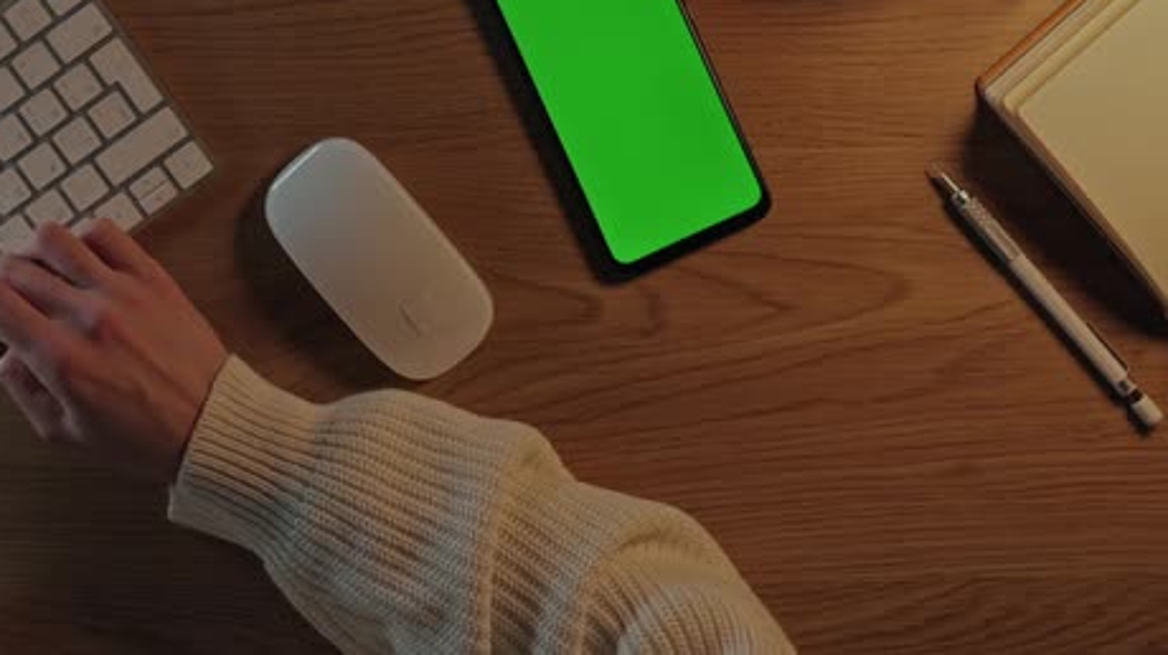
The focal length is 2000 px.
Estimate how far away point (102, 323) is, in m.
0.846
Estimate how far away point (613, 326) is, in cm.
87.9
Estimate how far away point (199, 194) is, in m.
0.874
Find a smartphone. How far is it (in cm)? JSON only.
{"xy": [620, 74], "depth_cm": 87.2}
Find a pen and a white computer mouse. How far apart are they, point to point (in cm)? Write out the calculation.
Pen: at (1047, 298), depth ≈ 87.8 cm
White computer mouse: at (379, 260), depth ≈ 86.4 cm
Gap across the image ≈ 29.3 cm
Depth gap = 87.8 - 86.4 = 1.4 cm
Straight-line distance = √(gap across the image² + depth gap²) = √(29.3² + 1.4²) = 29.3 cm
